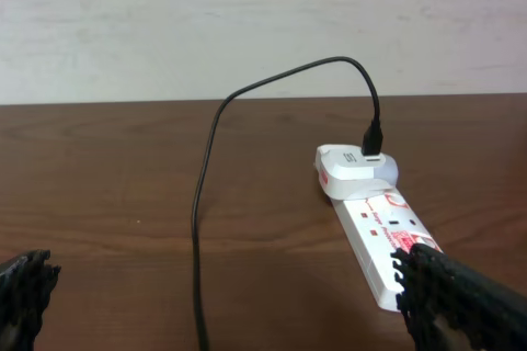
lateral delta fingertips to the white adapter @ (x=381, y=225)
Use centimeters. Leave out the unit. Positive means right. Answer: 13.8
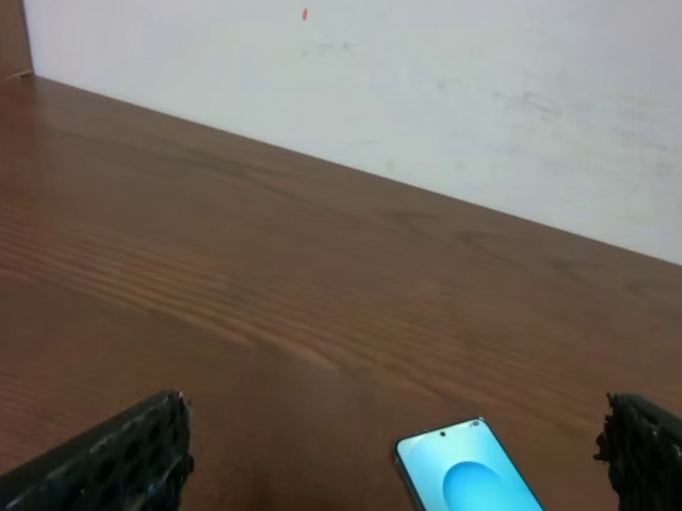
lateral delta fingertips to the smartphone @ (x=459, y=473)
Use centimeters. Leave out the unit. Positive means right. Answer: 3.7
